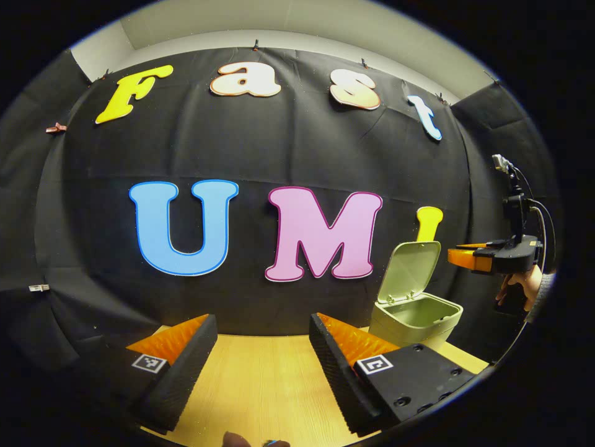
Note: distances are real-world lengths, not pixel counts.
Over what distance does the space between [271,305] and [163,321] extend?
1.422 ft

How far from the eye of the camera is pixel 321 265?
1.832ft

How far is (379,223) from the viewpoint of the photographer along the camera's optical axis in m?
0.57

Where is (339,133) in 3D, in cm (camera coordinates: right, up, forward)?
(14.2, 31.4, 55.1)

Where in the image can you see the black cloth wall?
(246, 154)

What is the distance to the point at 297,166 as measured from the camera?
20.50 inches

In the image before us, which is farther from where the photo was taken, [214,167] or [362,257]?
[362,257]

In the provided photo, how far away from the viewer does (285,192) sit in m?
0.51

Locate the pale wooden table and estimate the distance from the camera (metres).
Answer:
(265,378), 0.397 metres

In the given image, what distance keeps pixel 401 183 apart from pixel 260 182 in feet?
1.44

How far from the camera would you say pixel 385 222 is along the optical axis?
0.57 m

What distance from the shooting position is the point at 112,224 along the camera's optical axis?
395mm

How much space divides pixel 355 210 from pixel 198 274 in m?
0.49

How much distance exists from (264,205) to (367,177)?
326 mm

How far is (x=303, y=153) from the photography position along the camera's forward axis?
0.53 metres

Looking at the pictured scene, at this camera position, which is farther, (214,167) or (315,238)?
(315,238)

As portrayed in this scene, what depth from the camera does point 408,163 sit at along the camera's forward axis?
0.56 m

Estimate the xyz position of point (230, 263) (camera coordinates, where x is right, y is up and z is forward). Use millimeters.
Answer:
(-181, -126, 514)
